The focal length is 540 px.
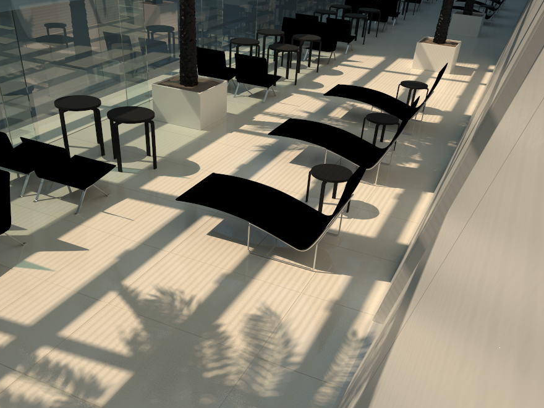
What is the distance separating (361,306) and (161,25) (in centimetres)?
787

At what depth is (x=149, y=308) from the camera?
5259 mm

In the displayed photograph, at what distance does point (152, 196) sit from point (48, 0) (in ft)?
11.3

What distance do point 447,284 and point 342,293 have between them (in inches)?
181

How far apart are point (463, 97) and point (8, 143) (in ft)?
32.7

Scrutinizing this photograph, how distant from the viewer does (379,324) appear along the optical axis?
5.28m

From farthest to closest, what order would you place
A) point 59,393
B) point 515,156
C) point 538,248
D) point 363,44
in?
1. point 363,44
2. point 59,393
3. point 515,156
4. point 538,248

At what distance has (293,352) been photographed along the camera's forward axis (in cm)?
482

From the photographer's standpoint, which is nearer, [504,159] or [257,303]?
[504,159]

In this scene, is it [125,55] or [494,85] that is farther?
[125,55]

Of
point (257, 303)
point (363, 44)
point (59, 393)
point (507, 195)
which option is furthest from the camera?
point (363, 44)

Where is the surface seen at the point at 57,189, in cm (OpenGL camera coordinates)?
(-295, 20, -748)

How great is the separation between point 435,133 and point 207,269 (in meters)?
6.37

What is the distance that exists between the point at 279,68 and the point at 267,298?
987cm

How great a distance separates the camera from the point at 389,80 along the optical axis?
13979 millimetres

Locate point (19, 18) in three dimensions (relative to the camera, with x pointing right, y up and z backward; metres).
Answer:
(-3.56, 2.57, -8.01)

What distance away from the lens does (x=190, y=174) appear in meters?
8.23

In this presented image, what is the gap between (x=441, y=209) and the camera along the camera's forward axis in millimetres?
4611

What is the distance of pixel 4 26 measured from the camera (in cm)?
741

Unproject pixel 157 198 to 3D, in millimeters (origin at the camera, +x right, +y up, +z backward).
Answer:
(-1558, 66, -7432)

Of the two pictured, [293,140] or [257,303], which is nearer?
[257,303]

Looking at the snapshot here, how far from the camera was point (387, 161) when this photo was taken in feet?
30.2

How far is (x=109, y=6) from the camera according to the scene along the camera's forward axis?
381 inches
